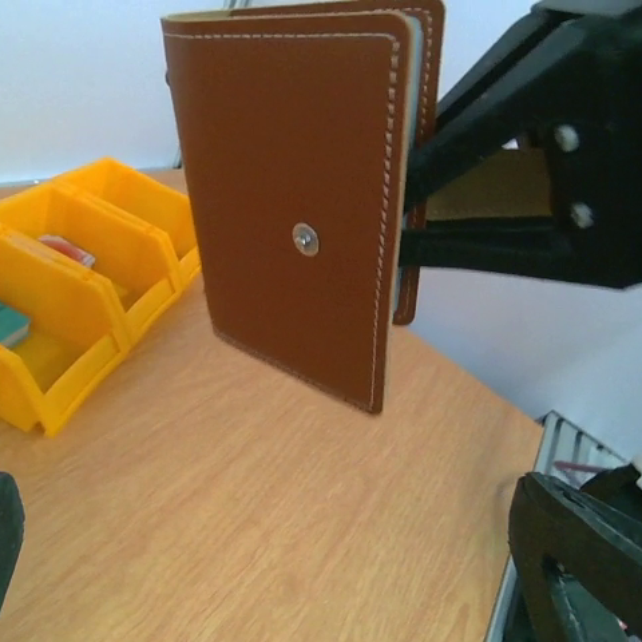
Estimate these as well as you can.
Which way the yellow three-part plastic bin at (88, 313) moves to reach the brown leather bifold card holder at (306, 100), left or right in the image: right.
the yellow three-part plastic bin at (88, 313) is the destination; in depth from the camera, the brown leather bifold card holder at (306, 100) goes farther
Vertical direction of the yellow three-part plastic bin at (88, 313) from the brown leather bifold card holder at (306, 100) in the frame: down
